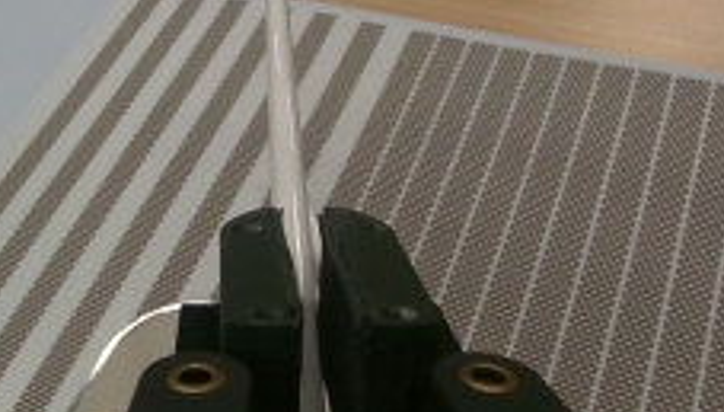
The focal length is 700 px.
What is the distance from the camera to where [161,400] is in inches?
2.48

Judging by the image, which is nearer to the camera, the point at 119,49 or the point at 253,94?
the point at 253,94

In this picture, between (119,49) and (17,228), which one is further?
(119,49)

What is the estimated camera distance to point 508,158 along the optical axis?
26.5cm

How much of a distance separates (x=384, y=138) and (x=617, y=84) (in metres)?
0.089

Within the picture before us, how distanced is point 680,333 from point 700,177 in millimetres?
60

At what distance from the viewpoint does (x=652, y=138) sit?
26.7 cm

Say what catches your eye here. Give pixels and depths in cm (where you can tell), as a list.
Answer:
- thin white chopstick (282,84)
- striped placemat (591,212): 25.1 cm

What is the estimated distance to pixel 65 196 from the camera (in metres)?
0.269

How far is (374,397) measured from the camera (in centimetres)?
7.4

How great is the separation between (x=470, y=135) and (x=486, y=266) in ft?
0.185

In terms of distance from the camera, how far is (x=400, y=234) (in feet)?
0.820

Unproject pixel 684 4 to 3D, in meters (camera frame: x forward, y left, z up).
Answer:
(0.333, -0.138, 0.088)

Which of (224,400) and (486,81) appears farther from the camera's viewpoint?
(486,81)

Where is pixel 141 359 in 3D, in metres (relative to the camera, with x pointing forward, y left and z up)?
(0.216, 0.071, -0.050)

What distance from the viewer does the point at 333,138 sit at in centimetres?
27.6

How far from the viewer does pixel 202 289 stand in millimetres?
241

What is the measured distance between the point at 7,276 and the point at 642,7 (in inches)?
11.61
